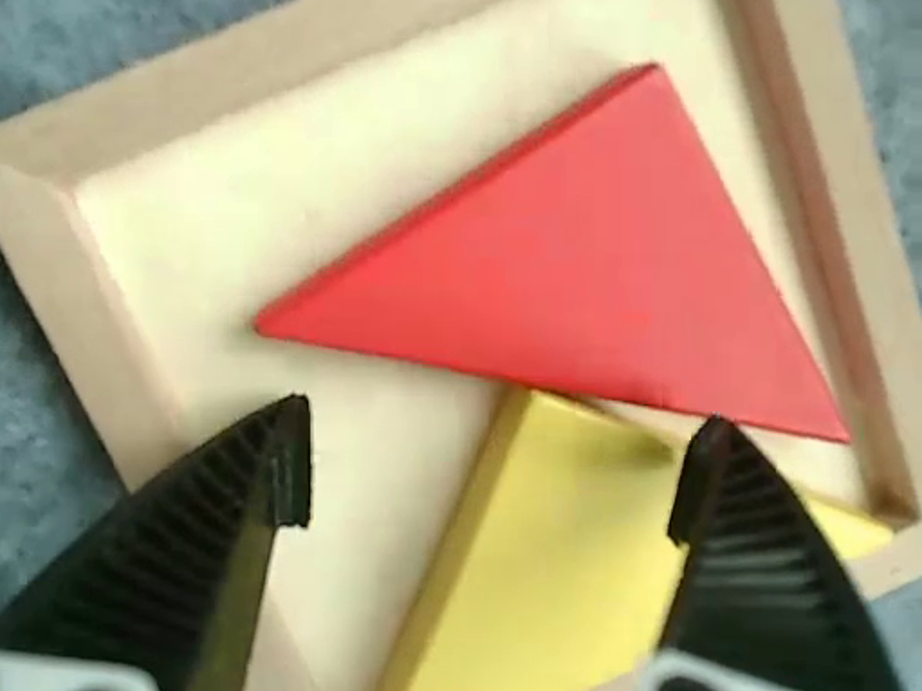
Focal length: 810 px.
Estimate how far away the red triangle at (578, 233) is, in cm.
11.8
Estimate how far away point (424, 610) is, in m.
0.127
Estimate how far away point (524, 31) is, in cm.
11.9
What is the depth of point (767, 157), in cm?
12.7
